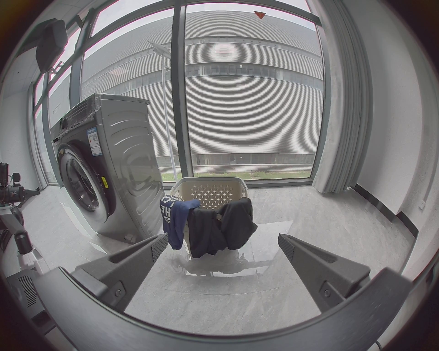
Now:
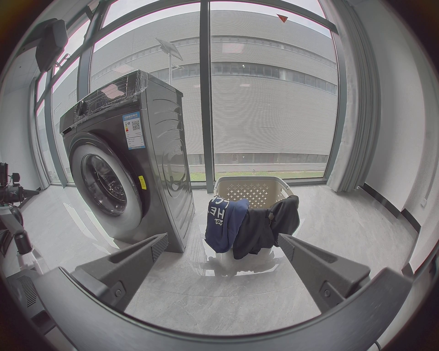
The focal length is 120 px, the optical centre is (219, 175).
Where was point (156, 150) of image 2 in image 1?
[113, 156]
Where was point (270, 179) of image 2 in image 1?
[233, 180]
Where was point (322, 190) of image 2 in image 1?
[306, 191]
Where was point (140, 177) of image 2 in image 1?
[102, 178]
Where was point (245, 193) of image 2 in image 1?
[209, 194]
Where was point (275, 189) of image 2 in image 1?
[239, 190]
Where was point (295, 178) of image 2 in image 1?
[277, 179]
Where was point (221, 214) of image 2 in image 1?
[167, 212]
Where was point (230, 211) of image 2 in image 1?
[174, 210]
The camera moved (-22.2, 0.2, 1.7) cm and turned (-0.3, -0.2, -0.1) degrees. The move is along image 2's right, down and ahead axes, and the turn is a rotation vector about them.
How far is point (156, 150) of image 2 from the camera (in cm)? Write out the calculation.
In image 1: (113, 156)
Lens distortion: too large to triangulate
Estimated depth ≈ 37.2 cm
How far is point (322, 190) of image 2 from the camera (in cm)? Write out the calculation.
In image 1: (306, 191)
Lens distortion: too large to triangulate
Estimated depth ≈ 111.5 cm
